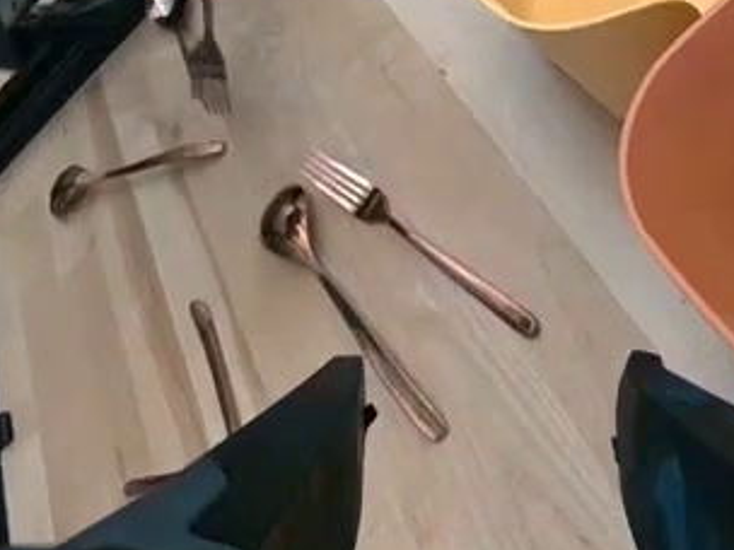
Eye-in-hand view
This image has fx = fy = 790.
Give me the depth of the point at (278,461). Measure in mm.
about 72 mm
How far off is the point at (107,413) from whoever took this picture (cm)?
about 53.3 cm
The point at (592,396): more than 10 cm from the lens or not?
yes
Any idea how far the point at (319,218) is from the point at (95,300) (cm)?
about 21.3 cm
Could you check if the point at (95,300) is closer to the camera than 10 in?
no
